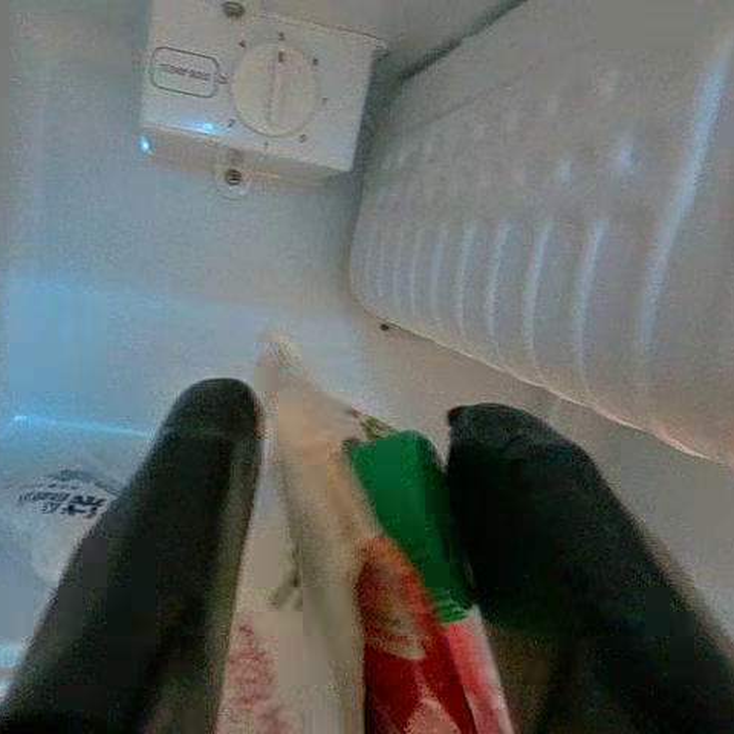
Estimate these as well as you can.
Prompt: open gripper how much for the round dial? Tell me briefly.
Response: My estimate is 29 mm.

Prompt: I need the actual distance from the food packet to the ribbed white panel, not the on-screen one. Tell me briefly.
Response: 84 mm or so.

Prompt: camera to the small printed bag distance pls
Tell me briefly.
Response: It's about 235 mm away.

